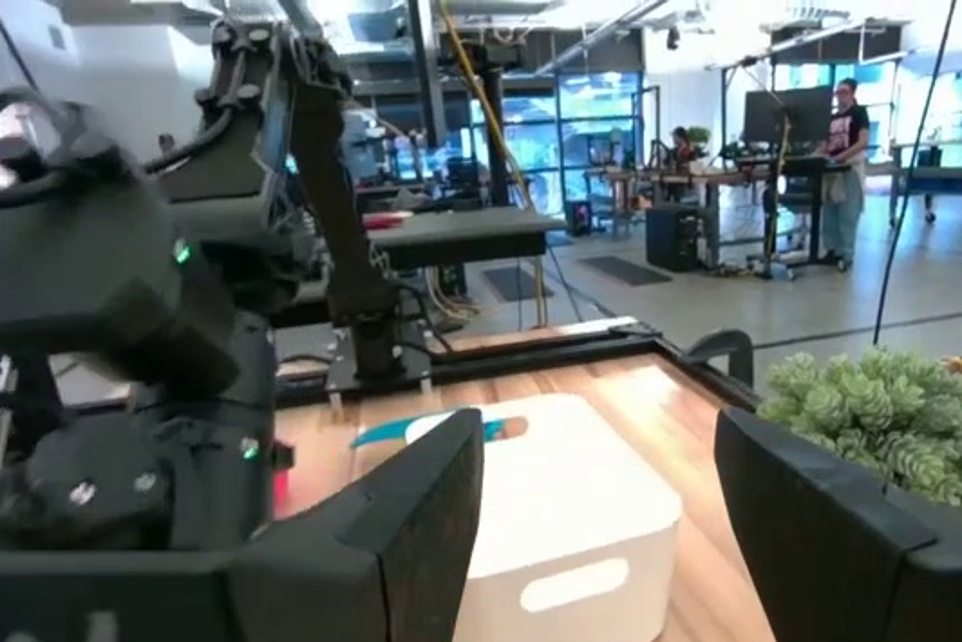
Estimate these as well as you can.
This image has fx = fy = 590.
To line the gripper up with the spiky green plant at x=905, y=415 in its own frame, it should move 0.190 m right and 0.105 m down.
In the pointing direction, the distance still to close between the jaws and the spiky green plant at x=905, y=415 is 0.197 m.
